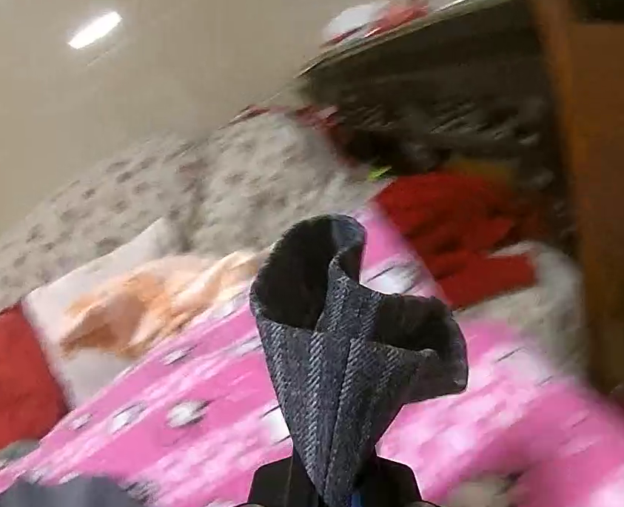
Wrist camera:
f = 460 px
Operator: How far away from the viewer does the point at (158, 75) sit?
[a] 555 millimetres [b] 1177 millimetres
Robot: b
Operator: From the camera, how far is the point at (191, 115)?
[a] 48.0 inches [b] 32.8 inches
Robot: a
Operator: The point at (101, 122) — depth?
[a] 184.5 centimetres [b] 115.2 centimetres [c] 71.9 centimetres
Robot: b
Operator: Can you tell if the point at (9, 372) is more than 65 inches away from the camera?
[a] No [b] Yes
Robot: a
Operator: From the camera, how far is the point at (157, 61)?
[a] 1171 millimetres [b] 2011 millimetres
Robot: a
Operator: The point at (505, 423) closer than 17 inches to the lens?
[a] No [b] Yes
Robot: b
